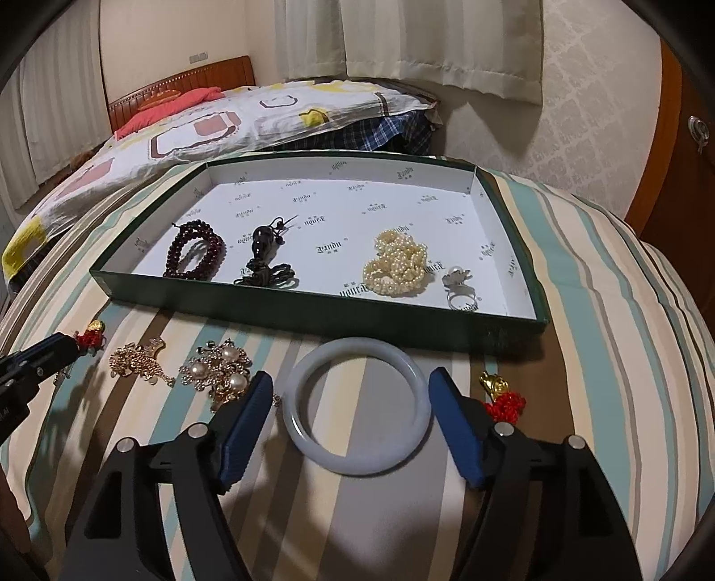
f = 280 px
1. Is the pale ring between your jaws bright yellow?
No, it is a pale grey colour.
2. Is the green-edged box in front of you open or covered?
The box is open.
3. between the red tassel charm @ (503, 400) and point (478, 288) which is further from camera
Point (478, 288)
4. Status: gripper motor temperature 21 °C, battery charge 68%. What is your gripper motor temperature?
21 °C
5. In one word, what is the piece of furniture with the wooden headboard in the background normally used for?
Sleeping
